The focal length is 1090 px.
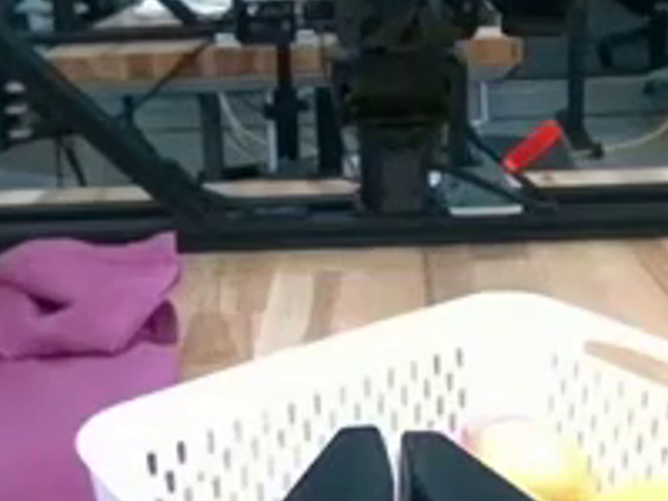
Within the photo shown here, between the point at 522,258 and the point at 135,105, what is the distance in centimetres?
122.0

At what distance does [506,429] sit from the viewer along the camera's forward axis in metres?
0.40

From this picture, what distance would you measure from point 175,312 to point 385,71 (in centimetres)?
22.5

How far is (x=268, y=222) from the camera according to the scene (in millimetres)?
765

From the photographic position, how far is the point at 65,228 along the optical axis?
0.78m

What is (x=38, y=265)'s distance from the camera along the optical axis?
0.61 m

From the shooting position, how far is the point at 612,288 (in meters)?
0.66

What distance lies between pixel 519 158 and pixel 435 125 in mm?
106

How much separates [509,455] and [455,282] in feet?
0.98

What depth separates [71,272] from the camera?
0.60 metres

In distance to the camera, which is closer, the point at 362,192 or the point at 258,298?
the point at 258,298

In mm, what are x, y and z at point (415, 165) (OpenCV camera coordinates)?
(56, -58, 750)

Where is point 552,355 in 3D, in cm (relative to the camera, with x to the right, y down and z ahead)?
(8.1, 4.0, 40.6)

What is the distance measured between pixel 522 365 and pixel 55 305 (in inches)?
11.34

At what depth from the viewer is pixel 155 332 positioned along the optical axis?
597 millimetres

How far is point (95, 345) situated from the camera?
0.54 meters

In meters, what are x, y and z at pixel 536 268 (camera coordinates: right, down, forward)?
(0.130, 0.012, 0.702)

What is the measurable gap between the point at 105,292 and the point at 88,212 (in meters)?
0.24

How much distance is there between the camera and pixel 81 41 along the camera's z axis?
72.49 inches
